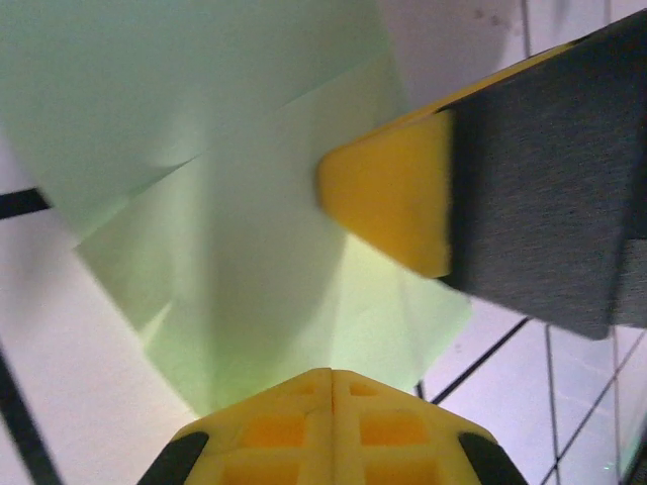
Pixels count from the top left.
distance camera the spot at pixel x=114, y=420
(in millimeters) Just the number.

79

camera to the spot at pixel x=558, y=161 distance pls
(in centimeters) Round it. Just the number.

7

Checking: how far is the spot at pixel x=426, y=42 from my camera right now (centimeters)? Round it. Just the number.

13

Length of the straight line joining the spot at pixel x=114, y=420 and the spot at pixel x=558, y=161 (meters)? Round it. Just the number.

0.10

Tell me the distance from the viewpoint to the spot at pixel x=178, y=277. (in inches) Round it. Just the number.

3

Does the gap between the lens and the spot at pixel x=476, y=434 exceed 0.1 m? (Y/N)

N

